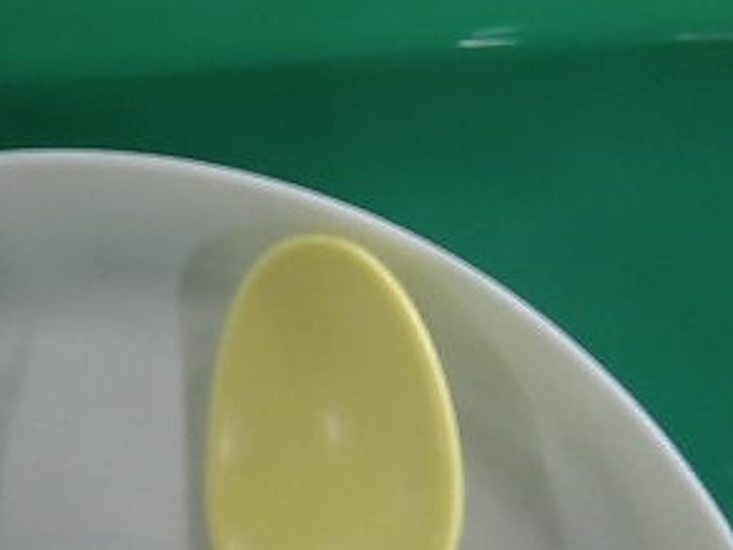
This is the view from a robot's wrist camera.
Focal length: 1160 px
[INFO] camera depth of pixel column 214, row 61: 16.0 centimetres
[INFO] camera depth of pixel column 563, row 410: 14.7 centimetres
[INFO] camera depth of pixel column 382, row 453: 14.6 centimetres
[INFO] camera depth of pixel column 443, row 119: 16.6 centimetres
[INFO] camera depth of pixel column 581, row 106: 16.9 centimetres
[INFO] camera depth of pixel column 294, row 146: 16.4 centimetres
